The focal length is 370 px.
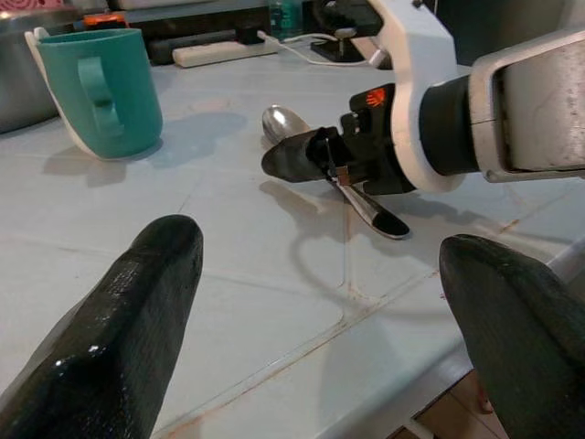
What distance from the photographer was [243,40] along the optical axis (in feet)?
2.124

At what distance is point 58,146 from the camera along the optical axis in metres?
0.358

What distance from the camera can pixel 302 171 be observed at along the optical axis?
0.225 m

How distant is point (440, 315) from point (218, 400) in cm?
10.0

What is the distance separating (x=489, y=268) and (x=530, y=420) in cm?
2.8

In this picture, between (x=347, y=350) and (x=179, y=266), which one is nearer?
(x=179, y=266)

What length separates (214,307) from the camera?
17.5 cm

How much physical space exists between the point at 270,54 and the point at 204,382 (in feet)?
2.102

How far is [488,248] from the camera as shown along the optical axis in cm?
8.4

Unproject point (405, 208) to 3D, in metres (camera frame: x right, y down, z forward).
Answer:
(0.070, -0.005, 0.232)

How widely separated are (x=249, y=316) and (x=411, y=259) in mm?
89

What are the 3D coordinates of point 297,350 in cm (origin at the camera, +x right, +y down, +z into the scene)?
(0.1, 5.6, 15.3)

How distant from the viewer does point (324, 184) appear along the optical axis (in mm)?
263

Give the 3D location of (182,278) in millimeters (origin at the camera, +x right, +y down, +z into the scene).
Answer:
(-25, 14, 84)

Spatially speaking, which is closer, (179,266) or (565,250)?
(179,266)

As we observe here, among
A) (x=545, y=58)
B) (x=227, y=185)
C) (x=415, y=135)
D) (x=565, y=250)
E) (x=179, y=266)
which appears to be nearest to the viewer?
(x=179, y=266)

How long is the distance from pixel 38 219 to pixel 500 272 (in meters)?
0.275

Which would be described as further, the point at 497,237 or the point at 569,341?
the point at 497,237

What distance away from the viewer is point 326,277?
187 millimetres

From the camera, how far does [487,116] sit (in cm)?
14.6

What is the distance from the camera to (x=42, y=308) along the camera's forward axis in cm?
17.9

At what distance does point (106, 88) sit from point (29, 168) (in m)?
0.126

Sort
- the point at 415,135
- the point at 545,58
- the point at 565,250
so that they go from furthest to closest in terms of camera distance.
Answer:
the point at 565,250 → the point at 415,135 → the point at 545,58
